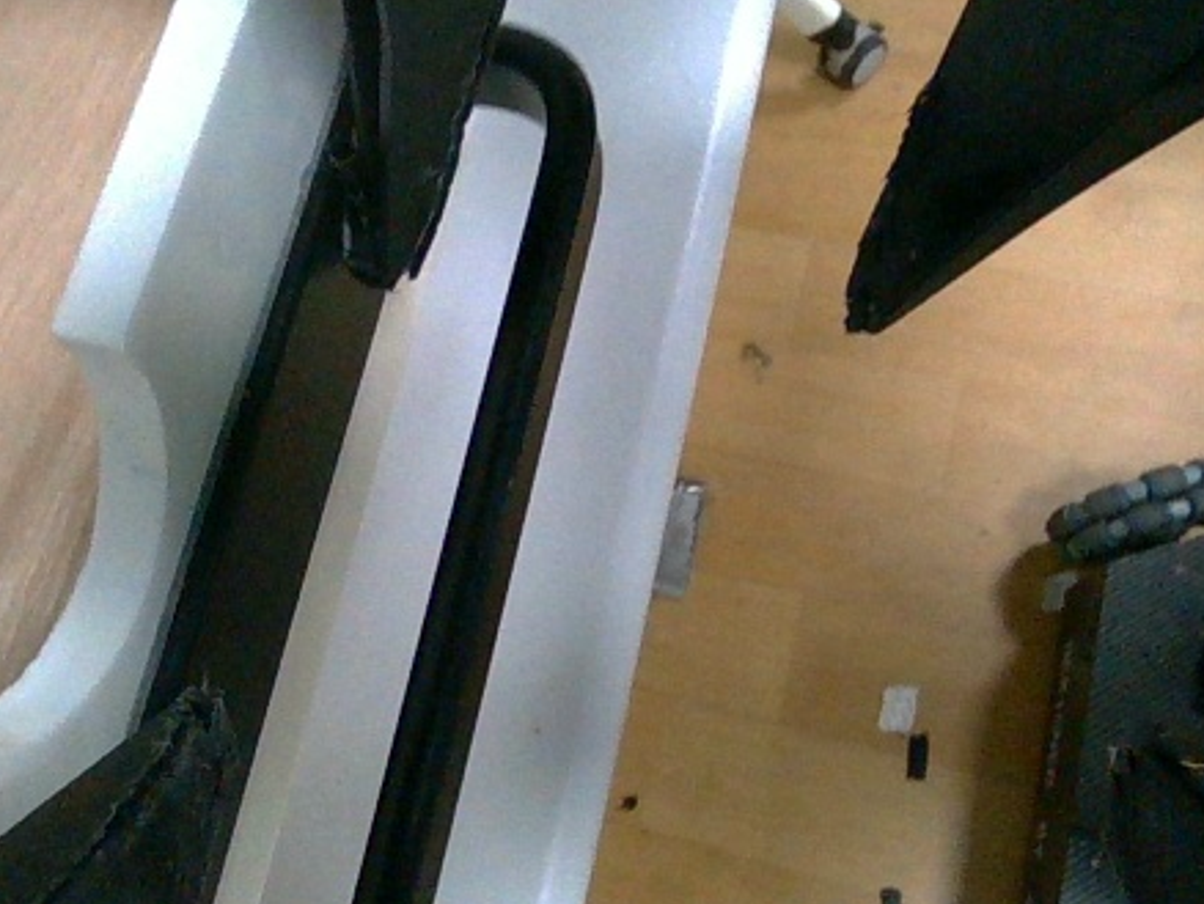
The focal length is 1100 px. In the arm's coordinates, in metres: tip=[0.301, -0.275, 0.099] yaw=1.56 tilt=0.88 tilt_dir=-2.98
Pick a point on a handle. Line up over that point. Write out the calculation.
Handle: at (501, 515)
Spot straight below the gripper: (749, 847)
Gap right in the picture ≈ -0.020 m
Gap up in the picture ≈ 0.027 m
Picture right, in the arm's axes = (cos(yaw), sin(yaw)) = (cos(1.56), sin(1.56)) = (0.011, 1.000)
Picture up, in the arm's axes = (-sin(yaw), cos(yaw)) = (-1.000, 0.011)
Move = gap right × picture right + gap up × picture up = -0.020 × (0.011, 1.000) + 0.027 × (-1.000, 0.011) = (-0.027, -0.020) m
Goal = tip + move = (0.301, -0.275) + (-0.027, -0.020) = (0.274, -0.295) m
Distance to move = √((-0.027)² + (-0.020)²) = 0.034 m
Already lined up (within 0.02 m)? 0.034 ≥ 0.02, so no
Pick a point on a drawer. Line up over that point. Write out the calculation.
Drawer: at (691, 212)
Spot straight below the gripper: (749, 847)
Gap right in the picture ≈ -0.002 m
Gap up in the picture ≈ 0.167 m
Picture right, in the arm's axes = (cos(yaw), sin(yaw)) = (cos(1.56), sin(1.56)) = (0.011, 1.000)
Picture up, in the arm's axes = (-sin(yaw), cos(yaw)) = (-1.000, 0.011)
Move = gap right × picture right + gap up × picture up = -0.002 × (0.011, 1.000) + 0.167 × (-1.000, 0.011) = (-0.167, 0.000) m
Goal = tip + move = (0.301, -0.275) + (-0.167, 0.000) = (0.134, -0.275) m
Distance to move = √((-0.167)² + 0.000²) = 0.167 m
Already lined up (within 0.02 m)? 0.167 ≥ 0.02, so no
